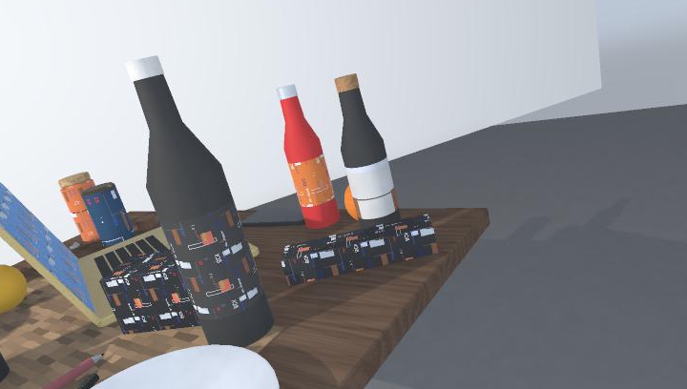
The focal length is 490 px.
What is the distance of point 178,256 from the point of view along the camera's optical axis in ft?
1.590

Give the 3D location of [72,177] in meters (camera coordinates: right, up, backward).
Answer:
(-0.577, 0.035, -1.042)

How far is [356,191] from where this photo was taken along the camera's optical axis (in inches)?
26.09

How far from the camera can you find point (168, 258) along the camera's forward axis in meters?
0.597

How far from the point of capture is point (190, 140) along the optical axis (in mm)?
471

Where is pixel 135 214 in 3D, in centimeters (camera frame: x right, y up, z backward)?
(-52.4, -5.2, -122.7)

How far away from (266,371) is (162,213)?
0.592 ft

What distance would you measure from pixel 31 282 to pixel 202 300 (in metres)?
0.604

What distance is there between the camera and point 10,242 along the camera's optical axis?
576 mm

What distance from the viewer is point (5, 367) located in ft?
1.916

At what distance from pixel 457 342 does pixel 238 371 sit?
1459mm

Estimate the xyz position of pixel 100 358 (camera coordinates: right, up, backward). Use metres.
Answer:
(-0.282, -0.192, -0.563)

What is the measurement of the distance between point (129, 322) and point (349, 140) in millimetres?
359

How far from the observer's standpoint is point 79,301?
0.622 m

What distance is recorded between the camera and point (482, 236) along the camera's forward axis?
8.290 feet

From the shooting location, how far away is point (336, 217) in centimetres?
80.8
